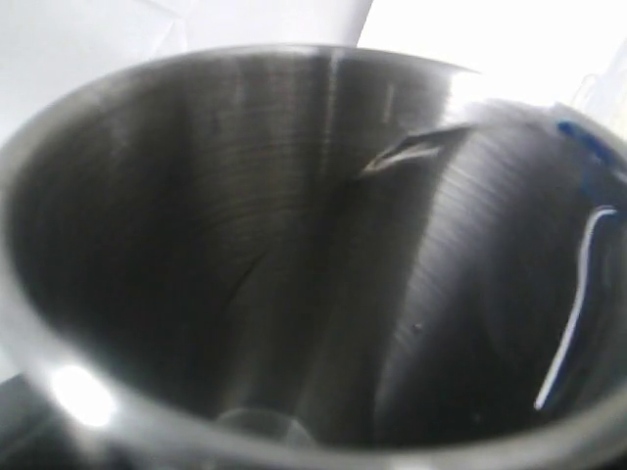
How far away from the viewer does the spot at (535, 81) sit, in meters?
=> ~0.347 m
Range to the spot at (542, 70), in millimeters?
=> ~347 mm
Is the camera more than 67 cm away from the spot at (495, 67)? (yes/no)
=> no
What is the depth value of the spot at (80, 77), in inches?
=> ~14.3 in
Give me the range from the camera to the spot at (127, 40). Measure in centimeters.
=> ~38.6 cm
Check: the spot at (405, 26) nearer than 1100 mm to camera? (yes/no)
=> yes
